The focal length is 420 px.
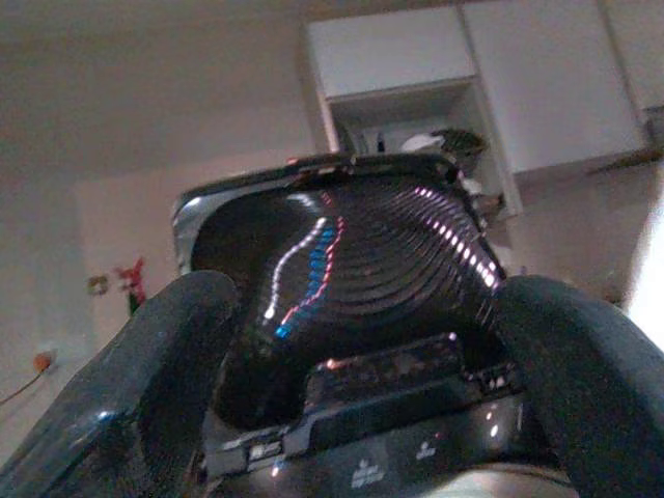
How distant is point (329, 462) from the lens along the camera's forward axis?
53.2cm

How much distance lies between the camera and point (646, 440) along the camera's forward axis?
6.1cm

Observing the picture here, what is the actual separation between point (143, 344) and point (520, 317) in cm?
7.4

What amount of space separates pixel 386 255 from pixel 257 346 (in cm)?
21.3

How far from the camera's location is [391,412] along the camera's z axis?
0.555 metres

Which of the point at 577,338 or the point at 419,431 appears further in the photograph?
the point at 419,431

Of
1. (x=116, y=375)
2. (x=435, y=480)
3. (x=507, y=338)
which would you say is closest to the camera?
(x=116, y=375)

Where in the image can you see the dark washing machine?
(342, 312)

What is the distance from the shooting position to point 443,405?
56.2 centimetres

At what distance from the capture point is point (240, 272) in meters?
0.584

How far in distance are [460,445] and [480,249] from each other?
268 millimetres

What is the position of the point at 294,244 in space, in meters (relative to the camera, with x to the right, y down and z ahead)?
(-0.058, -0.005, 0.594)

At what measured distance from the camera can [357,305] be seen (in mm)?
575

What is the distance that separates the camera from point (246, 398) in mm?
534

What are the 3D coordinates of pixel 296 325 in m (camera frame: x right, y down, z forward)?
(-0.052, 0.102, 0.558)

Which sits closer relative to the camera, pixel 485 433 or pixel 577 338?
pixel 577 338

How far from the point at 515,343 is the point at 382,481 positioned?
0.511 metres

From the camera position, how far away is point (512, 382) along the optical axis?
0.574 meters
